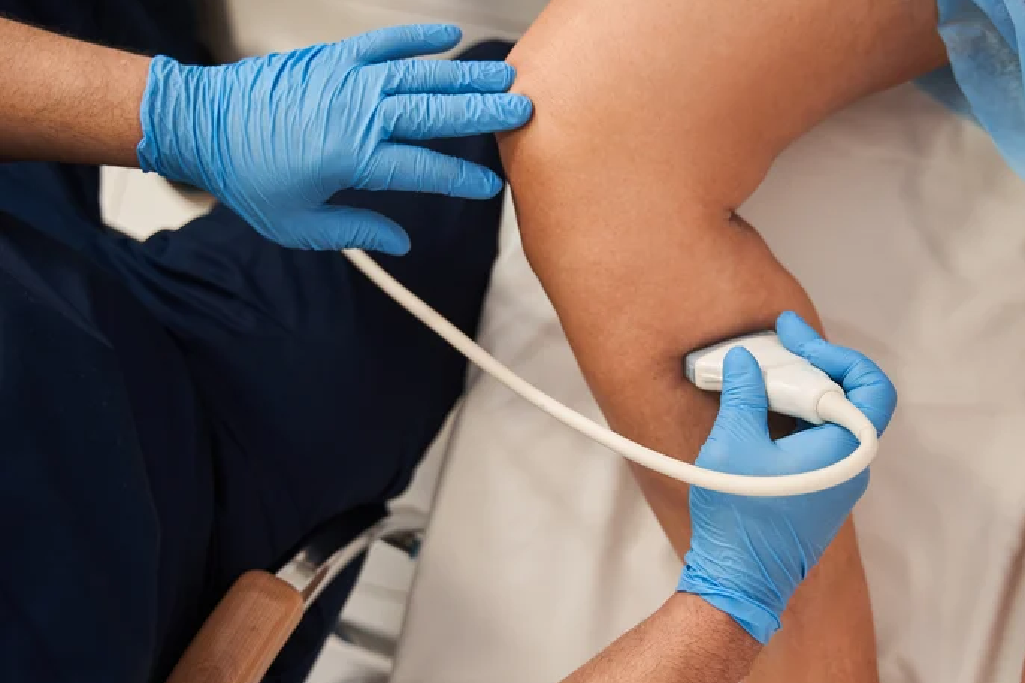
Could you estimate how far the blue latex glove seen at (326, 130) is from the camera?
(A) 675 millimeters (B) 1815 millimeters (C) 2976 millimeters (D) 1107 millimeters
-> (A) 675 millimeters
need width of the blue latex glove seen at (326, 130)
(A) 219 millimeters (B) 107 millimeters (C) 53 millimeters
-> (B) 107 millimeters
